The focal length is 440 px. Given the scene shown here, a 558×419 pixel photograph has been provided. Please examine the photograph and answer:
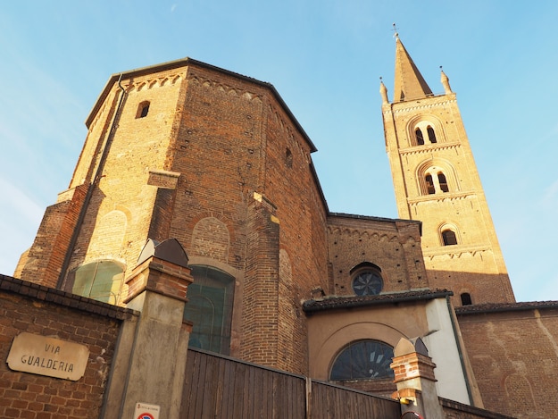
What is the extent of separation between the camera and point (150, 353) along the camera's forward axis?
5.09 meters

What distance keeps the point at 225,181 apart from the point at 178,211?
5.81ft

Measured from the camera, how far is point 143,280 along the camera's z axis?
5.51 meters

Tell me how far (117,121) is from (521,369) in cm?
1545

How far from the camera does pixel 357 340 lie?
12.3 metres

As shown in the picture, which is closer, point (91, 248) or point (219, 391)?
point (219, 391)

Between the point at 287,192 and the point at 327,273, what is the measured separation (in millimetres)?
5152

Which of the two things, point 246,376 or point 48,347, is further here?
point 246,376

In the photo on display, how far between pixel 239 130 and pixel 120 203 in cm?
427

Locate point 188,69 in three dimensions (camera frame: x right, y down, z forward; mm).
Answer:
(-2943, -4574, 14269)

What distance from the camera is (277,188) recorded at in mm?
13664

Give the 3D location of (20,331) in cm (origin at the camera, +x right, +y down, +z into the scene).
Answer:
(-262, 124, 444)

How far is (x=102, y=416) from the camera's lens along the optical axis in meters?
4.56

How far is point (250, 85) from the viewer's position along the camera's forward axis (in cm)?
1481

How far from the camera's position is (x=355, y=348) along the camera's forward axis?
12.2 m

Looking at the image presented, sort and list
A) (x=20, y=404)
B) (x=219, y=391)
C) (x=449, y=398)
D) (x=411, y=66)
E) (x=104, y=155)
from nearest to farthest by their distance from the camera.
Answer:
1. (x=20, y=404)
2. (x=219, y=391)
3. (x=449, y=398)
4. (x=104, y=155)
5. (x=411, y=66)

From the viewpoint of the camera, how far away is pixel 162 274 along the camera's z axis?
5599mm

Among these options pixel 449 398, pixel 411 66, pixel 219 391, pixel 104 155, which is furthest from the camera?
pixel 411 66

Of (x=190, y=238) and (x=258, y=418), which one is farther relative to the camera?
(x=190, y=238)

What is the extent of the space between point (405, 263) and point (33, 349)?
16092 mm

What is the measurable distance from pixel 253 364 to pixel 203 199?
628 centimetres

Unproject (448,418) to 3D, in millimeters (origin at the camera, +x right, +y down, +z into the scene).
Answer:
(3374, 4156, 8692)

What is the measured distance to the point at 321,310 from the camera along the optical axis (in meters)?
12.7
